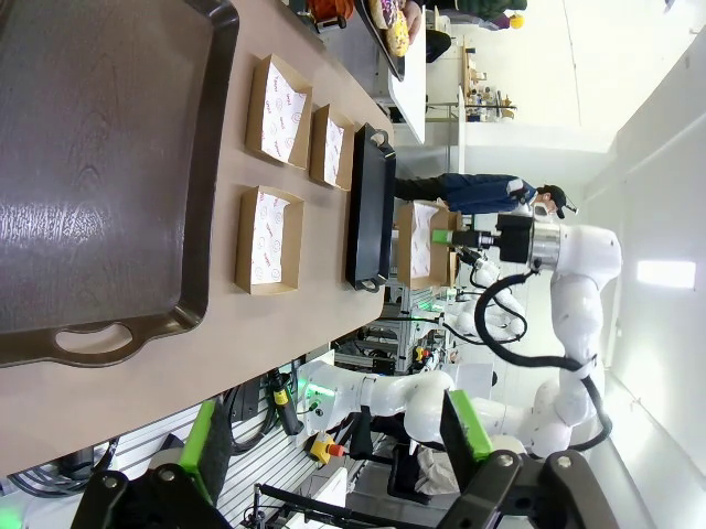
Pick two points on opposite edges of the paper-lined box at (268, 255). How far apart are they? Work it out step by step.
Real size ≈ 15.9 cm
Edges: (266, 294), (273, 187)
Size in pixels = √((273 - 266)² + (294 - 187)²) = 107 px
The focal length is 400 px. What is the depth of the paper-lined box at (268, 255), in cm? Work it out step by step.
Depth = focal length × real size / size in pixels = 400 × 15.9 / 107 = 59.4 cm
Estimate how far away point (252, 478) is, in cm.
83.4
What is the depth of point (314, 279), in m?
0.76
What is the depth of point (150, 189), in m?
0.36
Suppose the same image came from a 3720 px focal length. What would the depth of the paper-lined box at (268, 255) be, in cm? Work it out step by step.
Depth = focal length × real size / size in pixels = 3720 × 15.9 / 107 = 552.8 cm
